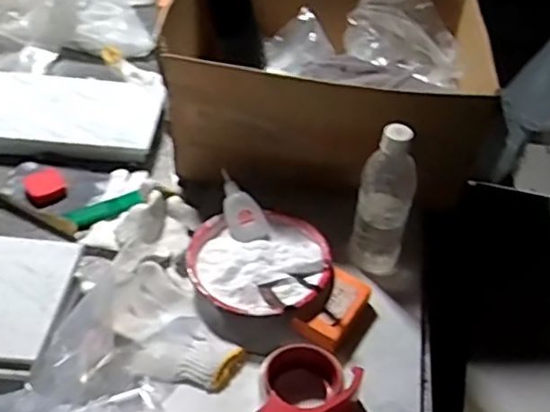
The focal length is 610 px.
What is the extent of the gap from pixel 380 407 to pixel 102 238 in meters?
0.418

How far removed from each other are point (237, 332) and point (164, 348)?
8.3cm

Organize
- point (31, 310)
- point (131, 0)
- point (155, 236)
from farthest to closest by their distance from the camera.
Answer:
point (131, 0) > point (155, 236) > point (31, 310)

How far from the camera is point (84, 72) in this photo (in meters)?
1.076

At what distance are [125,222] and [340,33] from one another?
0.478m

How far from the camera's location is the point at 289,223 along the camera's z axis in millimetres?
782

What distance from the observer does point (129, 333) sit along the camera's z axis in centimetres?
71.5

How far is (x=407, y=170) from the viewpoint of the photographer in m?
0.710

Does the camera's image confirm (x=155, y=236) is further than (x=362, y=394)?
Yes

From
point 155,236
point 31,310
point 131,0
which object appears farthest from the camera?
point 131,0

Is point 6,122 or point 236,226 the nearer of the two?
point 236,226

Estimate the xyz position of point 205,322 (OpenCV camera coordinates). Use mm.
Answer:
(-80, 136, 713)

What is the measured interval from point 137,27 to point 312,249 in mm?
610

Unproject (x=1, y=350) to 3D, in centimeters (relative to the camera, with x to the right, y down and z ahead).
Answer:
(-27.0, 14.4, 62.6)

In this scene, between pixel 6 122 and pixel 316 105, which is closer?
pixel 316 105

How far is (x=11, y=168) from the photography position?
91.6 cm

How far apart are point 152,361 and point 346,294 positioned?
0.768 ft

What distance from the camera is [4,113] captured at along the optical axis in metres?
0.956

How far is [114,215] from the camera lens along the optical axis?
2.811 feet

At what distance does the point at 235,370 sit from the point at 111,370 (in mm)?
134

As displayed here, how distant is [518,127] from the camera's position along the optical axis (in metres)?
1.725

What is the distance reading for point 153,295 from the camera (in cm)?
73.8

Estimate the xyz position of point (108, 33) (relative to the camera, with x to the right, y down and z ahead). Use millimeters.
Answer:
(-283, -294, 1102)
